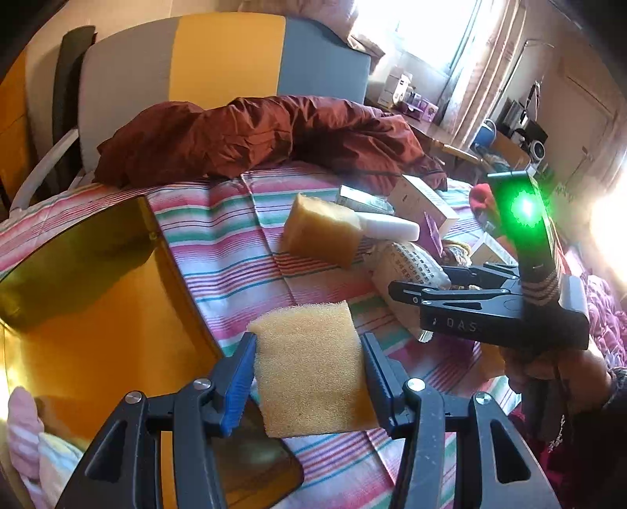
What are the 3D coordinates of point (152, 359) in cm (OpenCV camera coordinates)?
(-12.7, 6.9, 15.8)

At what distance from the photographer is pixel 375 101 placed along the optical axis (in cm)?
96.7

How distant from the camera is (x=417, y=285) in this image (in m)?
0.191

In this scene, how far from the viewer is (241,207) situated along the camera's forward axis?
0.281 m

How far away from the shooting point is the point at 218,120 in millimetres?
232

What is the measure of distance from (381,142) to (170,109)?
0.349 m

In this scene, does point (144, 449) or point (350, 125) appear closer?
point (144, 449)

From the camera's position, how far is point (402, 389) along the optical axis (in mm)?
75

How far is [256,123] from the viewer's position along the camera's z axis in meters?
0.263

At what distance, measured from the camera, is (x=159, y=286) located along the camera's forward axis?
0.197m

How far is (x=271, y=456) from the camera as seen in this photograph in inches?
5.40

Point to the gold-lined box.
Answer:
(90, 305)

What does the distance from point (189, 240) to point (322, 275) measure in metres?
0.149

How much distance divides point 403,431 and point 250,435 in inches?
5.07

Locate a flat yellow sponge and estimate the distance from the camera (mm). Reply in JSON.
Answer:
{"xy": [309, 368], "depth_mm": 107}

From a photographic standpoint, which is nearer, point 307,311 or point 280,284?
point 307,311

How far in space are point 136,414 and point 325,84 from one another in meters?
0.999

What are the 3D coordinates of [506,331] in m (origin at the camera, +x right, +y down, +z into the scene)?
(0.115, 0.034, 0.102)

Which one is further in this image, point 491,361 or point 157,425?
point 491,361
